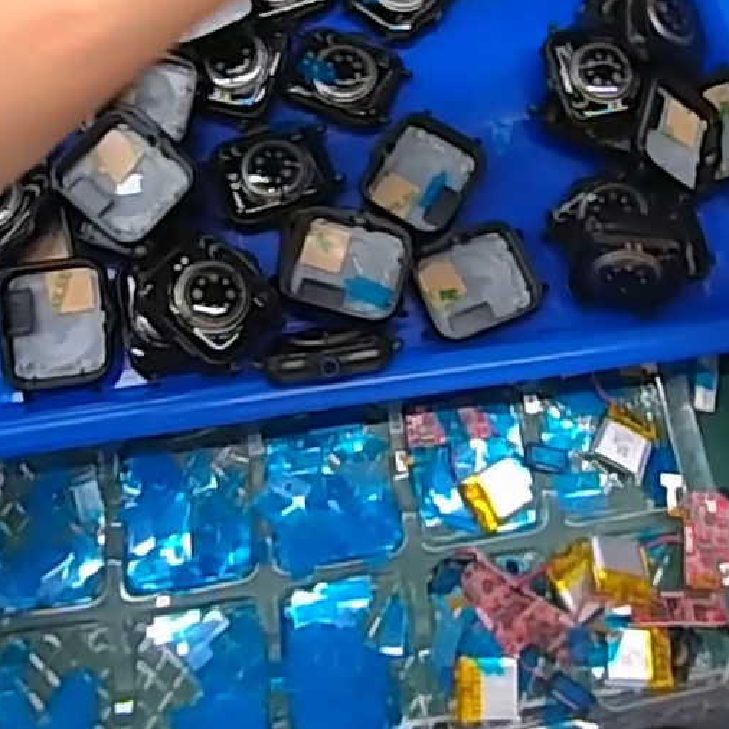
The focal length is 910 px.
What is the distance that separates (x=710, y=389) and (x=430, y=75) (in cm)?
15.9

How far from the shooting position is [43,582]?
0.328m

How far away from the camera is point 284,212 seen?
32.4cm

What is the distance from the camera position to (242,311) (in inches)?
12.11

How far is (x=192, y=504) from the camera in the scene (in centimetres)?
33.0

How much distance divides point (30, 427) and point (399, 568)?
0.131 metres

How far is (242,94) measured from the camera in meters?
0.330

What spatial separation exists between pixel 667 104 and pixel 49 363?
24.4 centimetres

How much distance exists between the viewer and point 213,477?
13.09 inches

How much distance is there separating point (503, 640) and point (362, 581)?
0.164 ft

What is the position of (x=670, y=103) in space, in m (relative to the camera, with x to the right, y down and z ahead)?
(0.117, -0.101, 0.332)

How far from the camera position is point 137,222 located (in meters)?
0.308

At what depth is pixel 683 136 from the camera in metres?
0.335

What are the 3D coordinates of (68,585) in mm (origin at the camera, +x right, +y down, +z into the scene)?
(-99, 69, 328)

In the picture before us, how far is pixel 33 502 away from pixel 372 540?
117 mm

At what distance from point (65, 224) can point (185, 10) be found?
20.6 centimetres

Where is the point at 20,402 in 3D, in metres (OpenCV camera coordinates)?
(-0.117, 0.010, 0.323)

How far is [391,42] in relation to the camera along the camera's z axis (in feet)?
1.134
